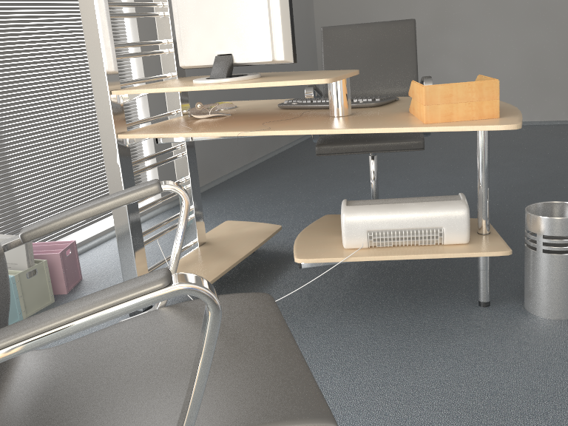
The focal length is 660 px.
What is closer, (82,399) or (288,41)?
(82,399)

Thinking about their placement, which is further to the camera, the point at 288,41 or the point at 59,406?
the point at 288,41

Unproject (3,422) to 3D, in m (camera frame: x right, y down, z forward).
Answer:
(-0.43, 0.32, 1.02)

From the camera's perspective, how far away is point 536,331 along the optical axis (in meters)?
2.20

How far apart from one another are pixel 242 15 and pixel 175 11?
0.33 metres

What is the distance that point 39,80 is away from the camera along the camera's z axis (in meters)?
3.30

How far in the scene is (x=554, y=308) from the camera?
2264 millimetres

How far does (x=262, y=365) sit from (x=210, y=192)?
362 cm

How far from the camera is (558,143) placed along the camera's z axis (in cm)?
520

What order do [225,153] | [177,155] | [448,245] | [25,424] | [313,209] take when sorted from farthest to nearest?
1. [225,153]
2. [313,209]
3. [177,155]
4. [448,245]
5. [25,424]

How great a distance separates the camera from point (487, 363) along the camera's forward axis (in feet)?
6.66

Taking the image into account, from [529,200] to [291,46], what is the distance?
207 centimetres

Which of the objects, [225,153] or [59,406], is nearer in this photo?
[59,406]

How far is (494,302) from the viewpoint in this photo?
8.04 feet

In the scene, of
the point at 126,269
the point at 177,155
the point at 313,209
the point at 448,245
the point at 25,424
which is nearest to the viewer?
the point at 25,424

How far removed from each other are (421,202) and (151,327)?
129 cm

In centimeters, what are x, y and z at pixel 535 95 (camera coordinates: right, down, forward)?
(232, -109, 605)

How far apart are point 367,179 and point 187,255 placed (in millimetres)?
2017

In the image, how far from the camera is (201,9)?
2.35 meters

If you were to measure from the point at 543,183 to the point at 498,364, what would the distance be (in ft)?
7.60

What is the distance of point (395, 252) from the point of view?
2.24 metres

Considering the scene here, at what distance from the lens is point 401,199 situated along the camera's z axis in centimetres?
231

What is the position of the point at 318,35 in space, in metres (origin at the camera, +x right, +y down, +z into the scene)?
(0.35, -1.81, 6.68)
